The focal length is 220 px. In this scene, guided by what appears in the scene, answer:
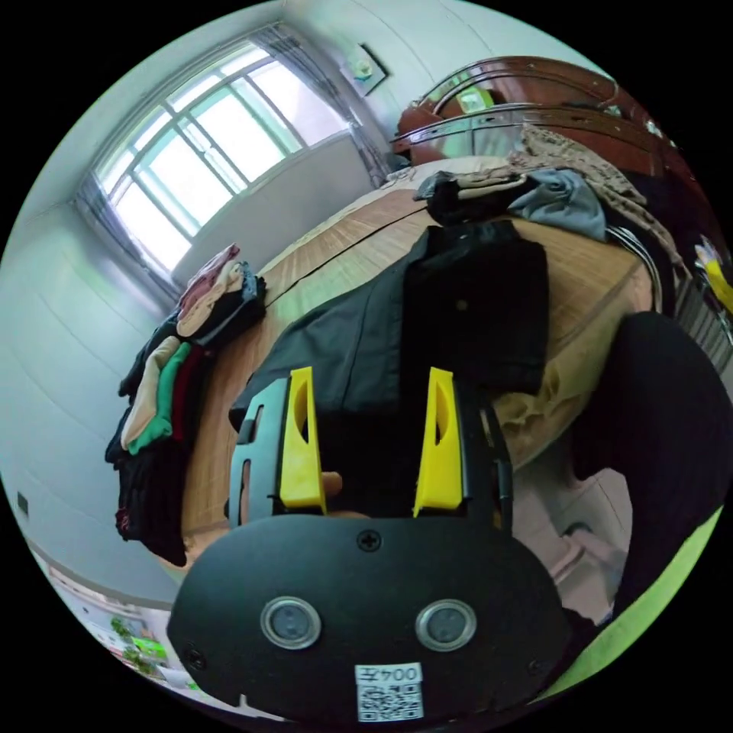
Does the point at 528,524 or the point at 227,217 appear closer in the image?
the point at 528,524

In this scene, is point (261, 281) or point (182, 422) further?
point (261, 281)

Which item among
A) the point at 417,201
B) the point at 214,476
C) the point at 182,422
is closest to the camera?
the point at 214,476

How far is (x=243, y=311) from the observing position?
832 millimetres

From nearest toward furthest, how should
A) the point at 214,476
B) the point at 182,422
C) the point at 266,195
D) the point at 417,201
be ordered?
the point at 214,476 → the point at 182,422 → the point at 417,201 → the point at 266,195

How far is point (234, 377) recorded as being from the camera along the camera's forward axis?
693mm

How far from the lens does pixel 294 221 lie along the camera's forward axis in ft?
7.20

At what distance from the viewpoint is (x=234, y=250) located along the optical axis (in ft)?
2.96

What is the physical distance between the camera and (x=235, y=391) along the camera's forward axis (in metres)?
0.63

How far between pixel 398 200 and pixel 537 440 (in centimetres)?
143.3

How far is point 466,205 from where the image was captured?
0.56 meters

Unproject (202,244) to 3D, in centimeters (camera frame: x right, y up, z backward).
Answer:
(-219.5, 167.9, -197.5)

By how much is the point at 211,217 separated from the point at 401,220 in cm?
269.4

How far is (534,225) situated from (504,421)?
568mm

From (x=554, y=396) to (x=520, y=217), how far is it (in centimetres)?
57.7

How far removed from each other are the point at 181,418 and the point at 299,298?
2.135ft

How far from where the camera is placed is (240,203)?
1839 millimetres

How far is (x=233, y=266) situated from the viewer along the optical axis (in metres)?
0.83

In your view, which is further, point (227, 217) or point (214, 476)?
point (227, 217)

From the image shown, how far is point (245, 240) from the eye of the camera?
7.078ft

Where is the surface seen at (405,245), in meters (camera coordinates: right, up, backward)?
(0.113, 0.433, -0.646)

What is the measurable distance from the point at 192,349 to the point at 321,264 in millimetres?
727

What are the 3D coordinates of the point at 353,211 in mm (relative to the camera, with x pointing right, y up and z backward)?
(-136, 1259, -1386)
